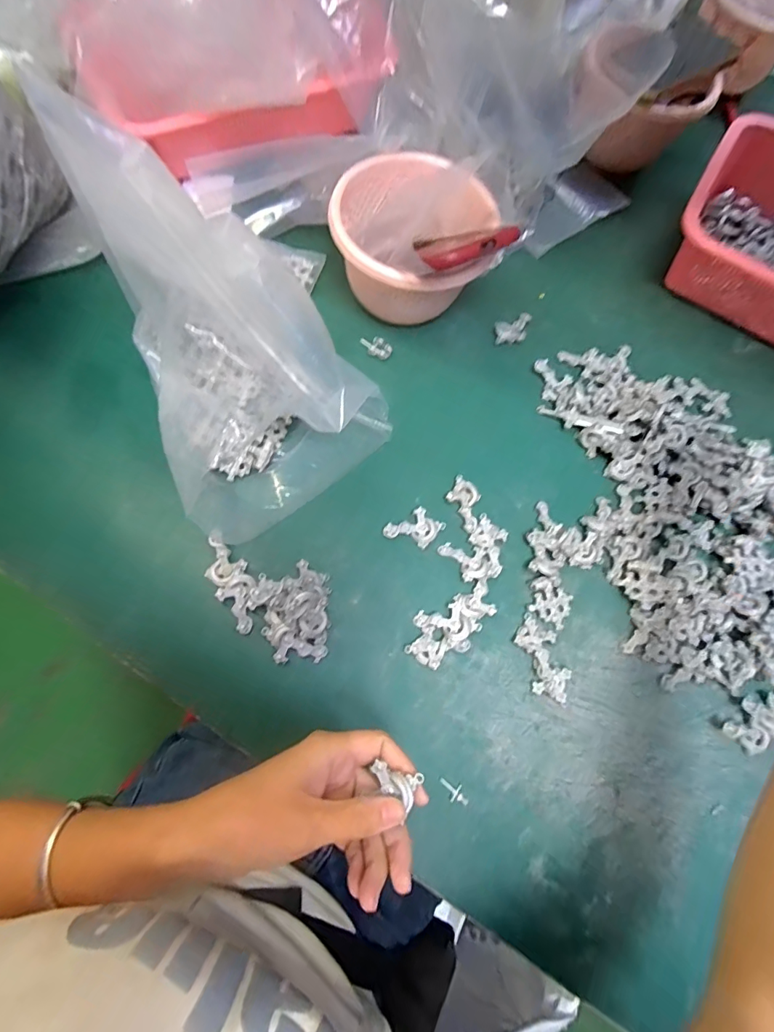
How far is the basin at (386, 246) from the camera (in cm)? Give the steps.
Endpoints: (327, 222), (500, 222)
True span ≈ 16.6 cm
Span in pixels = 500 − 327 = 173 px
Focal length ≈ 460 px
Distance = focal length × true span ÷ span in pixels = 460 × 16.6 ÷ 173 = 44.1 cm
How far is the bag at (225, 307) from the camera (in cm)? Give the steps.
Endpoints: (54, 84), (232, 545)
True span ≈ 40.5 cm
Span in pixels = √((232 − 54)² + (545 − 84)²) = 494 px
Distance = focal length × true span ÷ span in pixels = 460 × 40.5 ÷ 494 = 37.7 cm
